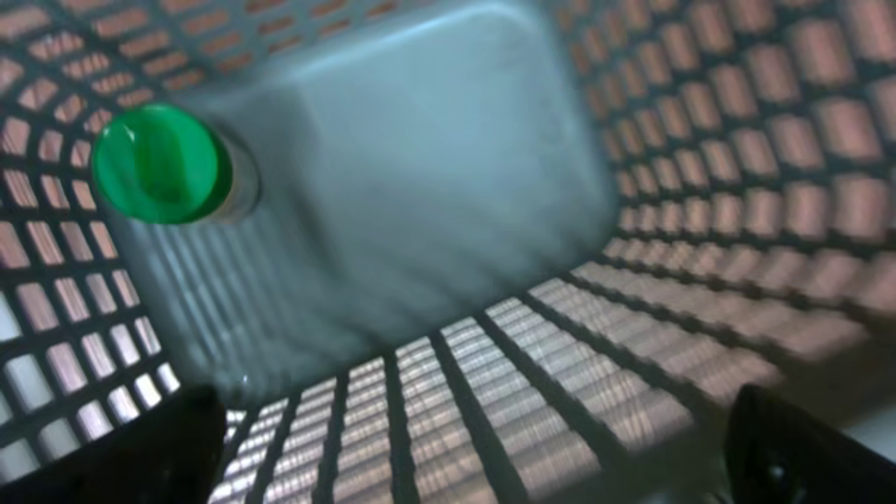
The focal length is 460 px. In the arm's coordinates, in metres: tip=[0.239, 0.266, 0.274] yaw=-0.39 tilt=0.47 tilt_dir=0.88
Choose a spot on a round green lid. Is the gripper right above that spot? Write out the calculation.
Round green lid: pixel (163, 175)
Going straight down, the gripper lands at: (399, 295)
Gap right in the picture ≈ -0.135 m
Gap up in the picture ≈ 0.075 m
Picture right, in the arm's axes = (cos(yaw), sin(yaw)) = (cos(-0.39), sin(-0.39)) = (0.925, -0.380)
Picture up, in the arm's axes = (-sin(yaw), cos(yaw)) = (0.380, 0.925)
Move = gap right * picture right + gap up * picture up = -0.135 * (0.925, -0.380) + 0.075 * (0.380, 0.925) = (-0.096, 0.121) m
New position = tip + move = (0.239, 0.266) + (-0.096, 0.121) = (0.143, 0.387) m
Length of the move = sqrt((-0.096)^2 + 0.121^2) = 0.154 m
Lined up (within 0.02 m)? 0.154 >= 0.02, so no
